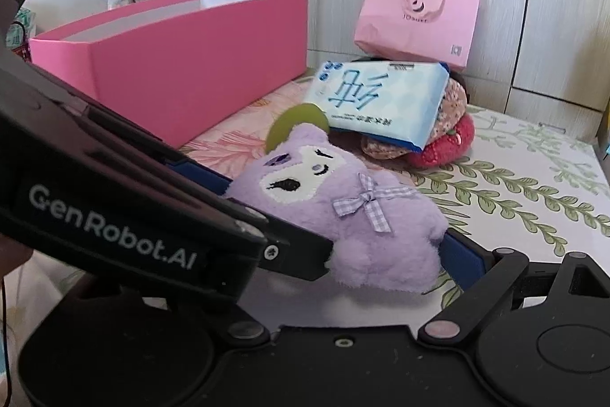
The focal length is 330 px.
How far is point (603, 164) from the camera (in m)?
0.780
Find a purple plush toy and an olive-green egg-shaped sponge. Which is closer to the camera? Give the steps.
Purple plush toy: at (386, 229), depth ~ 11.5 cm
Olive-green egg-shaped sponge: at (304, 113), depth ~ 24.7 cm
Compare the depths: 11.5 < 24.7
Answer: purple plush toy
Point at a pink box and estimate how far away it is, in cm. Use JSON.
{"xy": [175, 64], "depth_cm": 22.6}
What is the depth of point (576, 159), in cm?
29.1
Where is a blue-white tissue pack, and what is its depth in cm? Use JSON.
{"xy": [391, 102], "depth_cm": 23.9}
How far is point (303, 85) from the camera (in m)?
0.391
